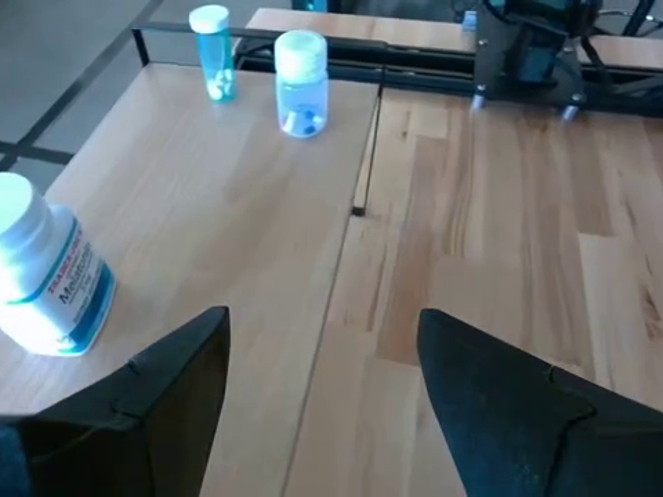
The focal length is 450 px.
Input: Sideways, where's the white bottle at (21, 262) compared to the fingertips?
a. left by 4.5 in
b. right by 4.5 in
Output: a
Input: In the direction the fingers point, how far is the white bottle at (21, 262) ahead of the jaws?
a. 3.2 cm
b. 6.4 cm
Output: b
